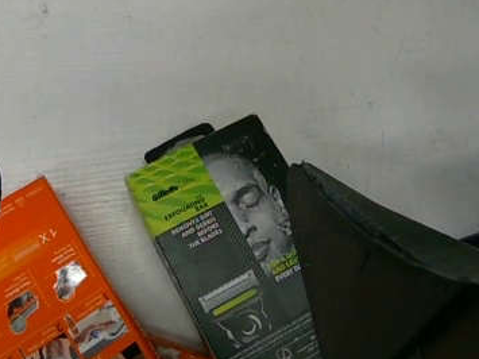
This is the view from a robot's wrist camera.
<question>Scanning the camera image from right to left, does the orange pack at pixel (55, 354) show up later than the gripper?</question>
<answer>yes</answer>
<question>If a right-to-left scan line sweeps across the photo, does it pass the gripper after or before the orange pack?</question>
<answer>before</answer>
